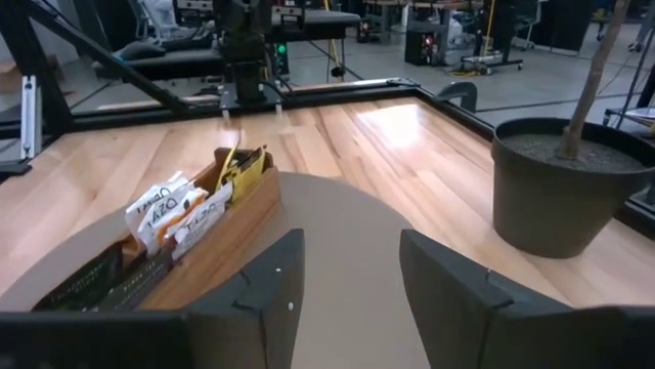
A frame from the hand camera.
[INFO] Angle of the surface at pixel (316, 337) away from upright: 89 degrees
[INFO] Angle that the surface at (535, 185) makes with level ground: 79 degrees
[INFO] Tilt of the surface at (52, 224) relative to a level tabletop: 0 degrees
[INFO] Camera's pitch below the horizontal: 31 degrees
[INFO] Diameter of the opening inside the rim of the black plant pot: 11.1 cm
